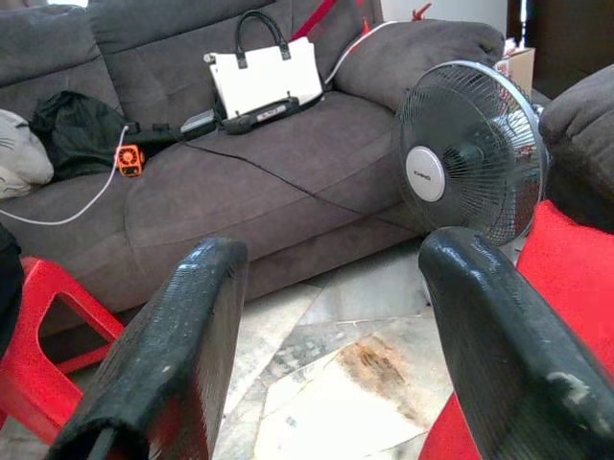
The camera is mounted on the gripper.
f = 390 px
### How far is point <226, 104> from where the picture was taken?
The camera is separated from point <226, 104> by 1.023 m.

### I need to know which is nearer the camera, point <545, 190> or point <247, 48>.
Of the two, point <545, 190> and point <247, 48>, the one nearest the camera is point <545, 190>.

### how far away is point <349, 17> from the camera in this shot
Measured from the camera, point <349, 17> is 1.145 m away.

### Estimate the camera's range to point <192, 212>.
The camera sees point <192, 212> at a depth of 0.819 m.

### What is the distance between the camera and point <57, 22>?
Point <57, 22> appears at a camera distance of 1.108 m.

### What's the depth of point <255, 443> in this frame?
As far as I can tell, point <255, 443> is 0.754 m from the camera.

